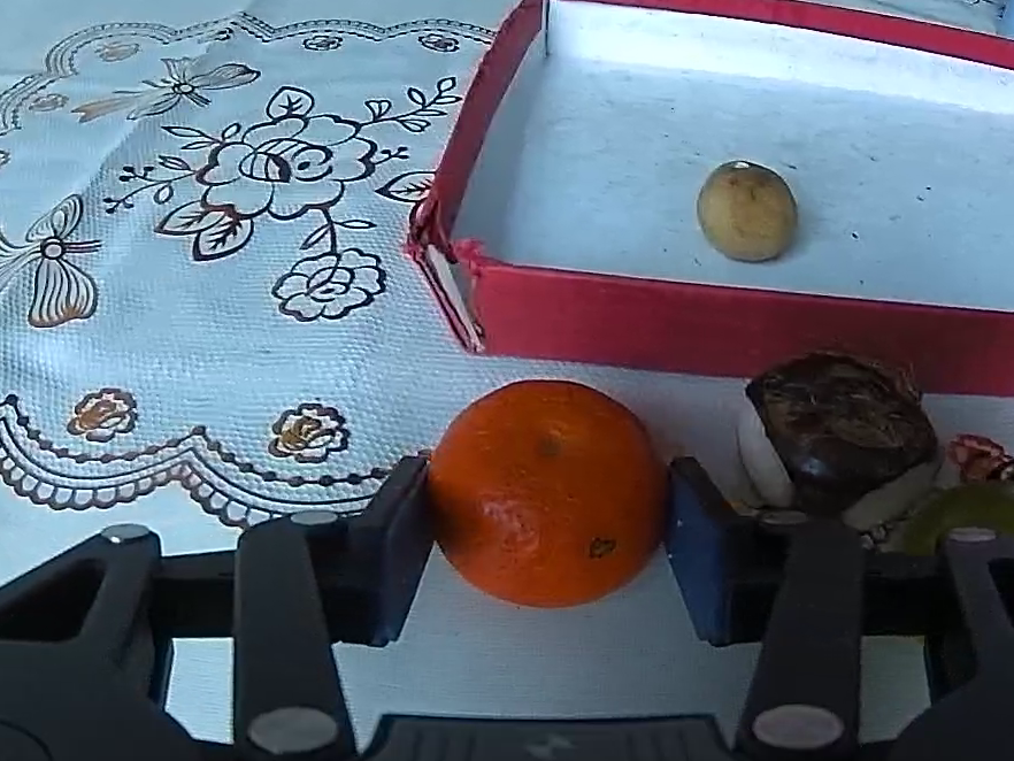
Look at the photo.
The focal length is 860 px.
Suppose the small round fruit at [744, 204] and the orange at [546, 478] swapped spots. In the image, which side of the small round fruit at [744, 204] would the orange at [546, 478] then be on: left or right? Right
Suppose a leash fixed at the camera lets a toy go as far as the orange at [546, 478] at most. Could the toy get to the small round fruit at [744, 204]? No
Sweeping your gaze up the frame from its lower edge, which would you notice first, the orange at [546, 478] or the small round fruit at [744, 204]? The orange
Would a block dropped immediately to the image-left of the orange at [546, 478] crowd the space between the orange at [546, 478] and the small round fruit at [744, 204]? No
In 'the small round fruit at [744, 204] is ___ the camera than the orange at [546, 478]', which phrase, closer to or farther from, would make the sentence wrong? Closer to
